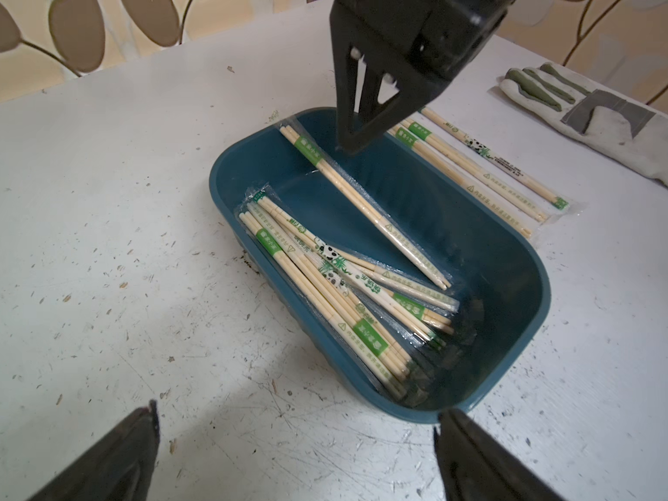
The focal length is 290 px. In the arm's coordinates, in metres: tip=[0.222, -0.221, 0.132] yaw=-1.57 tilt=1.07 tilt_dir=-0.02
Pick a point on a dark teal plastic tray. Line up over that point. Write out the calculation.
Dark teal plastic tray: at (462, 235)
Going straight down, the gripper lands at: (292, 446)
Gap right in the image ≈ 0.140 m
Gap up in the image ≈ 0.139 m
Image right, in the arm's axes = (cos(yaw), sin(yaw)) = (cos(-1.57), sin(-1.57)) = (0.001, -1.000)
Image up, in the arm's axes = (-sin(yaw), cos(yaw)) = (1.000, 0.001)
Move = gap right × image right + gap up × image up = 0.140 × (0.001, -1.000) + 0.139 × (1.000, 0.001) = (0.139, -0.140) m
Goal = tip + move = (0.222, -0.221) + (0.139, -0.140) = (0.361, -0.361) m
Length of the move = √(0.139² + (-0.140)²) = 0.197 m
Lined up to begin with (within 0.02 m)? 0.197 ≥ 0.02, so no
